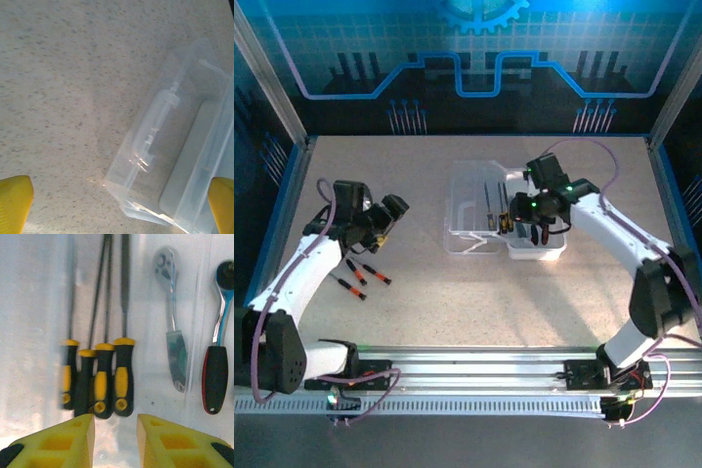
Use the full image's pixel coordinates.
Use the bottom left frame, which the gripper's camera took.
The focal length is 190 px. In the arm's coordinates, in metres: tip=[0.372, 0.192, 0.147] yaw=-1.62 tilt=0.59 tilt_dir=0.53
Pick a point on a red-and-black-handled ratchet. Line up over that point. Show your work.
Red-and-black-handled ratchet: at (219, 376)
Going straight down, the gripper lands at: (155, 385)
Offset right in the picture ≈ 0.063 m
Offset up in the picture ≈ 0.014 m
Picture right, in the arm's axes = (cos(yaw), sin(yaw)) = (cos(-1.62), sin(-1.62)) = (-0.049, -0.999)
Picture up, in the arm's axes = (-sin(yaw), cos(yaw)) = (0.999, -0.049)
Move = offset right × picture right + offset up × picture up = 0.063 × (-0.049, -0.999) + 0.014 × (0.999, -0.049) = (0.011, -0.064) m
Goal = tip + move = (0.372, 0.192) + (0.011, -0.064) = (0.383, 0.128) m
Distance to move = √(0.011² + (-0.064)²) = 0.065 m
Lined up to begin with (within 0.02 m)? 0.065 ≥ 0.02, so no
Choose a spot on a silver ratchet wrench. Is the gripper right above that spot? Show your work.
Silver ratchet wrench: at (173, 346)
Going straight down, the gripper lands at: (155, 385)
Offset right in the picture ≈ 0.021 m
Offset up in the picture ≈ 0.044 m
Picture right, in the arm's axes = (cos(yaw), sin(yaw)) = (cos(-1.62), sin(-1.62)) = (-0.049, -0.999)
Picture up, in the arm's axes = (-sin(yaw), cos(yaw)) = (0.999, -0.049)
Move = offset right × picture right + offset up × picture up = 0.021 × (-0.049, -0.999) + 0.044 × (0.999, -0.049) = (0.043, -0.023) m
Goal = tip + move = (0.372, 0.192) + (0.043, -0.023) = (0.415, 0.169) m
Distance to move = √(0.043² + (-0.023)²) = 0.049 m
Lined up (within 0.02 m)? 0.049 ≥ 0.02, so no
